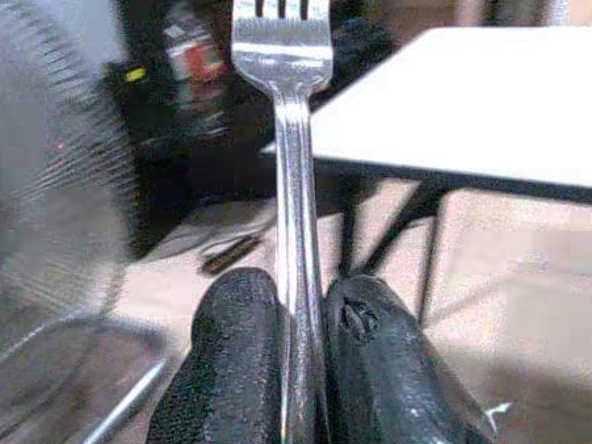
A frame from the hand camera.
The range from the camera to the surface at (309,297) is 9.4 centimetres.
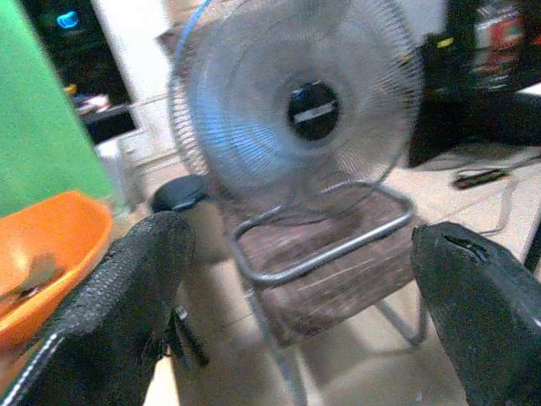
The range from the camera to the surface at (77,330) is 5.6 centimetres.
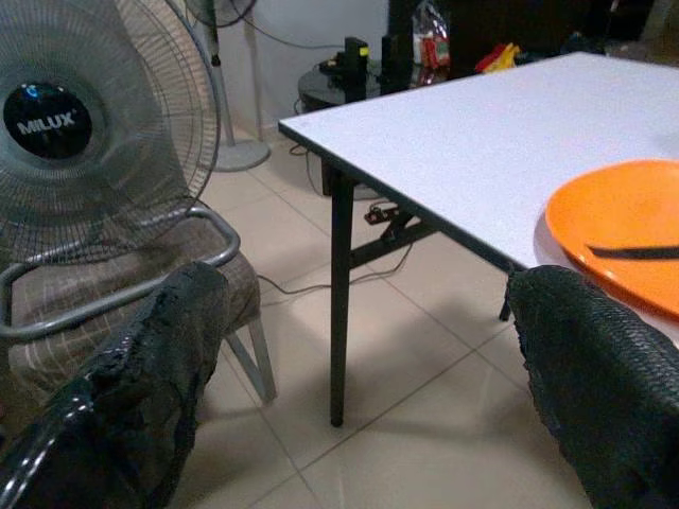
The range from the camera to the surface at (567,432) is 7.6 centimetres.
